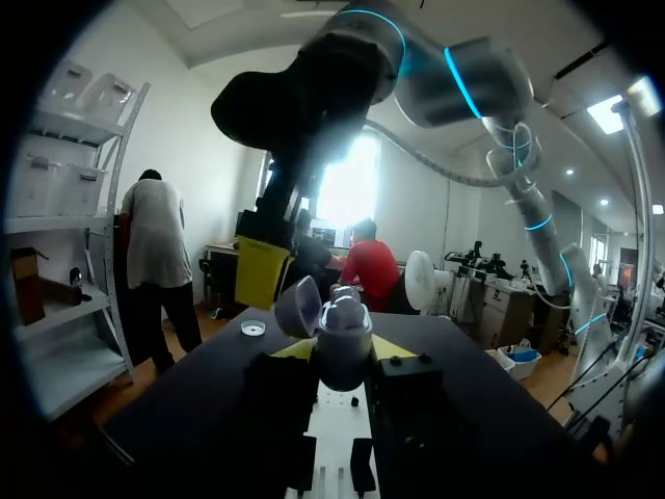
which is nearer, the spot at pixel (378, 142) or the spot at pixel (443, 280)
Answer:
spot at pixel (443, 280)
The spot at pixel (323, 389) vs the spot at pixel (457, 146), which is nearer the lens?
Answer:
spot at pixel (323, 389)
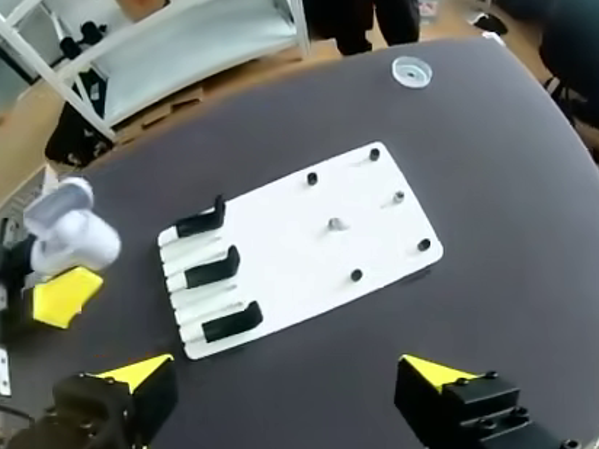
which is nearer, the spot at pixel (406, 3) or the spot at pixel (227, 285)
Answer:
spot at pixel (227, 285)
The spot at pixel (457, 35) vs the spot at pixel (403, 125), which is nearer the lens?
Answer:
spot at pixel (403, 125)
